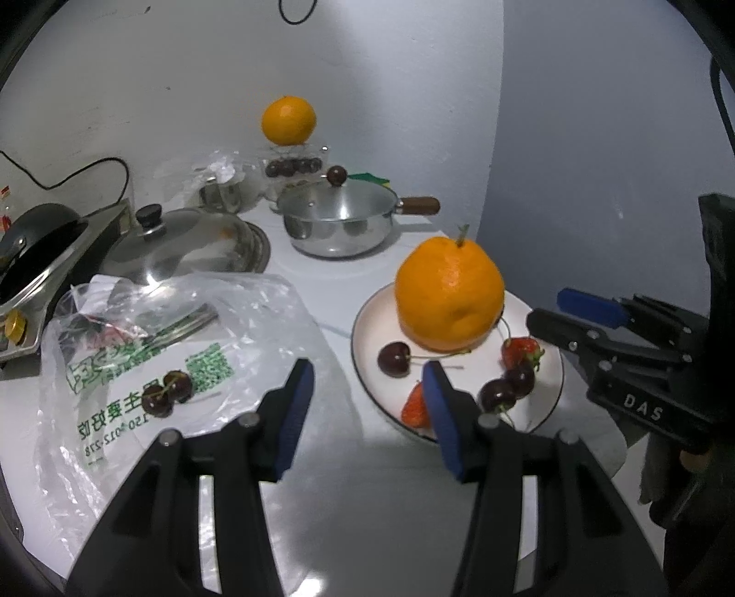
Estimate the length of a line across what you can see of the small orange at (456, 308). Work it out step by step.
Actual size ≈ 9.0 cm
Edge pixels: (415, 249), (479, 341)
Size in the image = √((479 − 415)² + (341 − 249)²) = 112 px
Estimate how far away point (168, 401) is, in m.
0.18
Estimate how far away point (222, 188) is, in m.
0.43
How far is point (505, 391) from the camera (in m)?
0.18
